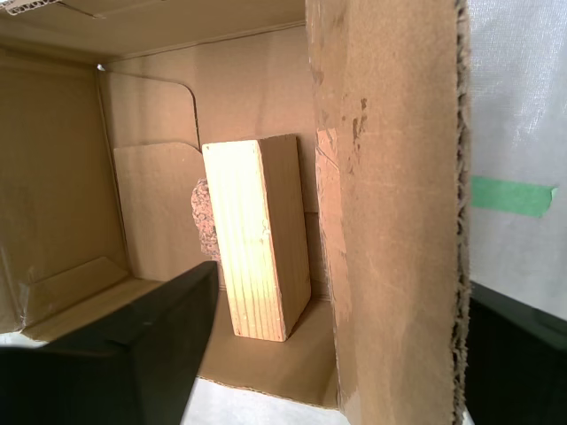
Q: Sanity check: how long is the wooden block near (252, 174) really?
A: approx. 11.7 cm
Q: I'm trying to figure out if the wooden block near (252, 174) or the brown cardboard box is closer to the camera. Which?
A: the wooden block
